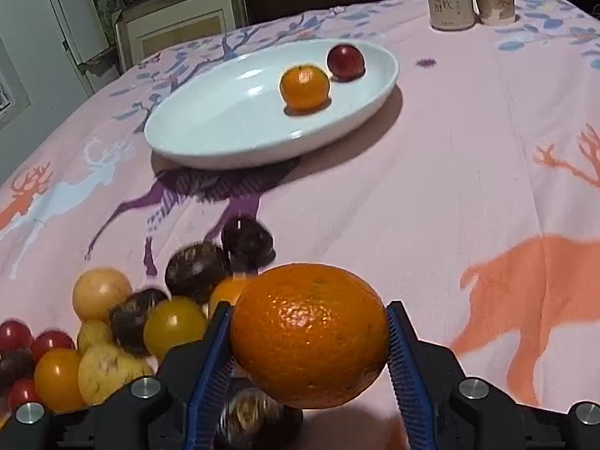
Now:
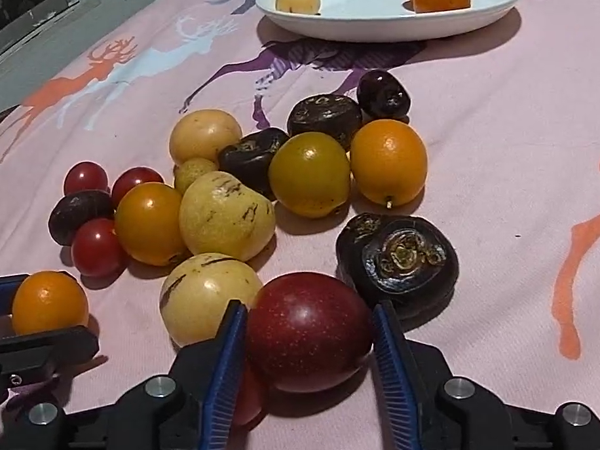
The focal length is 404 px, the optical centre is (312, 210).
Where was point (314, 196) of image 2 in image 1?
hidden
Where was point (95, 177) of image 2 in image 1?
[19, 334]
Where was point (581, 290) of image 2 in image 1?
hidden
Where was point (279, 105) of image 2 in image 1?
[164, 249]
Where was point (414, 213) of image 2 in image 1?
hidden
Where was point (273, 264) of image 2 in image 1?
hidden
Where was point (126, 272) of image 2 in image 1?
hidden
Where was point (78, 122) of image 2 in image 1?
[5, 265]
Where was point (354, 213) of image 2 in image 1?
hidden
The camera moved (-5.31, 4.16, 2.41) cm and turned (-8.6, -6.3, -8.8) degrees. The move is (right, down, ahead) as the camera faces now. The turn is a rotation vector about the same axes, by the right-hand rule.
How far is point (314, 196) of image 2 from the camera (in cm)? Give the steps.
Same point in image 1: hidden, so can't triangulate
Depth ≈ 17.2 cm
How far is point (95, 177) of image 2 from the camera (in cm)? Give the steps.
Same point in image 1: (19, 334)
Lens distortion: too large to triangulate
Depth ≈ 22.1 cm
